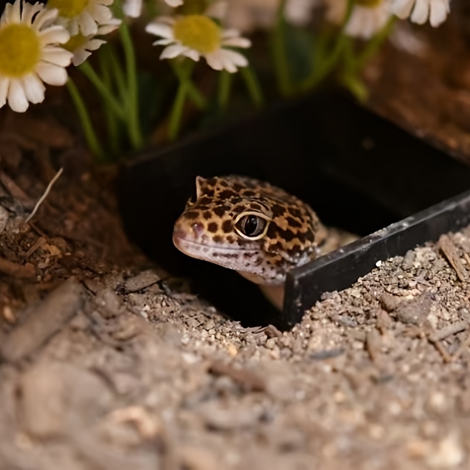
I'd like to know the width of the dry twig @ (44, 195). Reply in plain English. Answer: I'd estimate 0.1 cm.
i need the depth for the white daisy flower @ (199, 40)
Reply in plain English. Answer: About 26.1 cm.
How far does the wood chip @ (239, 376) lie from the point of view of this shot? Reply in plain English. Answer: 21.6 cm from the camera.
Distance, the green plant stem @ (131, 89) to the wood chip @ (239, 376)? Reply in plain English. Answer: About 9.1 cm.
